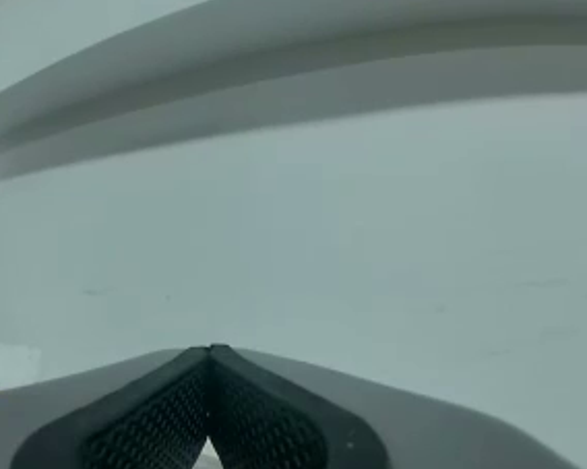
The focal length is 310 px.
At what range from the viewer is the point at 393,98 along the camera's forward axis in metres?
0.485

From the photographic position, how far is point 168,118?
541 millimetres

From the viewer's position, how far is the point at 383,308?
1.510 ft

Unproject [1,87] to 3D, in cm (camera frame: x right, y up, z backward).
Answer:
(-61.9, 31.2, -43.4)

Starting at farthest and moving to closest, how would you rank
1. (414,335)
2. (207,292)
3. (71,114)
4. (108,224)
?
(71,114), (108,224), (207,292), (414,335)

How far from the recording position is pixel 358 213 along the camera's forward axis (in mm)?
478

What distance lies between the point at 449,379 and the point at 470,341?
0.059 meters

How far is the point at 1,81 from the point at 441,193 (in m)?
0.889

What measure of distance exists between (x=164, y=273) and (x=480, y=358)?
20.15 inches

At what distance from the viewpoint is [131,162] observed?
1.788 feet

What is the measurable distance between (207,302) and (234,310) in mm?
48

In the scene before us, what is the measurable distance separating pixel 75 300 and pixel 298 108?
57.6 centimetres

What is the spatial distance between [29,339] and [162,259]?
0.419 meters

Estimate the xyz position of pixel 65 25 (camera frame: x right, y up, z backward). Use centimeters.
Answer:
(-42.1, 40.3, -40.9)

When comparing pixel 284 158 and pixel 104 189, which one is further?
pixel 104 189

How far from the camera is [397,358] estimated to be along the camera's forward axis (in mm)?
451

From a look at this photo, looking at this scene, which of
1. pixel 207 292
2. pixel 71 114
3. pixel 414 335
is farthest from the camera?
pixel 71 114

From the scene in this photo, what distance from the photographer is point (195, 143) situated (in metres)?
0.528

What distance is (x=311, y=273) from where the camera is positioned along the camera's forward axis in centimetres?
47.9

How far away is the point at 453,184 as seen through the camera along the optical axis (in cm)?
46.2

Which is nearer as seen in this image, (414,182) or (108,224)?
(414,182)

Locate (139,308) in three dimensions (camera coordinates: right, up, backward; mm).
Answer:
(-269, -141, -512)

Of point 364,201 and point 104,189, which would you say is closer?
point 364,201
